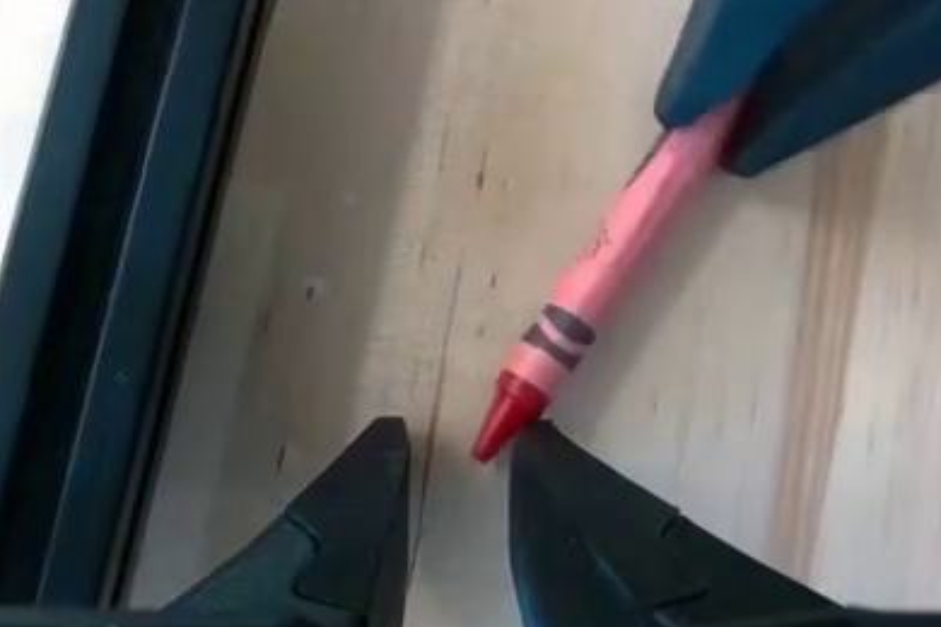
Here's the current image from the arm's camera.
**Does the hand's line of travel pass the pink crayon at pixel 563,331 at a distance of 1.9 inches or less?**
Yes

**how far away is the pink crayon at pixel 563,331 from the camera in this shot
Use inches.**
4.2 inches

